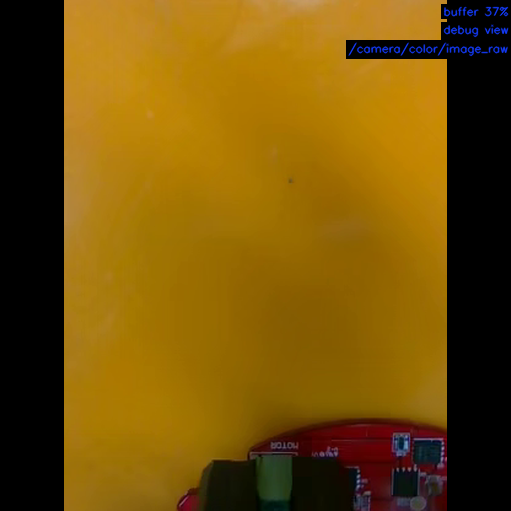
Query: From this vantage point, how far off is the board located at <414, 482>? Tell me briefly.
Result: 10.4 cm.
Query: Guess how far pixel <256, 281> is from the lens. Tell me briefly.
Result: 9.2 cm or so.
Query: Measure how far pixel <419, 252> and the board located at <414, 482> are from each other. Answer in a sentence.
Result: It comes to 5.2 cm.
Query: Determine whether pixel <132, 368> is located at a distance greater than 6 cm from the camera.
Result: yes
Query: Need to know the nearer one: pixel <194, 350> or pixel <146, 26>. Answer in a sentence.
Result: Pixel <146, 26> is closer.
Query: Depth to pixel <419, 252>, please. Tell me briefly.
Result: Around 8.9 cm.
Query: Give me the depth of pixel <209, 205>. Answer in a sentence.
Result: Its depth is about 8.8 cm.
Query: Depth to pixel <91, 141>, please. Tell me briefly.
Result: 8.5 cm or so.
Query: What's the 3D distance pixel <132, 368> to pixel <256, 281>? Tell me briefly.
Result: Around 3.2 cm.
